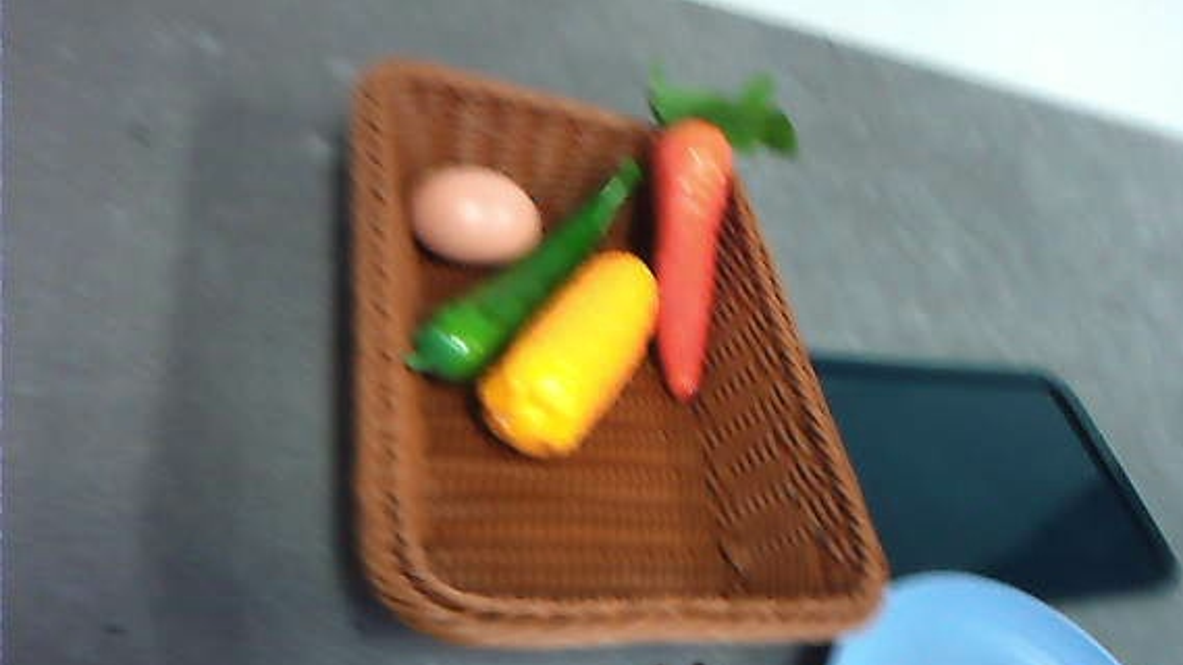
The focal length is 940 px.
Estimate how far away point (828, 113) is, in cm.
74.4
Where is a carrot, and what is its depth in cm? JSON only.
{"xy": [689, 246], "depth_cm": 46.3}
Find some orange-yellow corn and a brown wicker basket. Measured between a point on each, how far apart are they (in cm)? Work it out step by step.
Orange-yellow corn: pixel (564, 352), depth ≈ 37.9 cm
Brown wicker basket: pixel (497, 514), depth ≈ 38.0 cm
Gap across the image ≈ 7.1 cm
Depth gap = 38.0 - 37.9 = 0.1 cm
Total distance = √(gap across the image² + depth gap²) = √(7.1² + 0.1²) = 7.1 cm
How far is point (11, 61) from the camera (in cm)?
43.0
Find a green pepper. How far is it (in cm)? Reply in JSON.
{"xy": [510, 300], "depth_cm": 40.7}
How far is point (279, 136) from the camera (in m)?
0.47
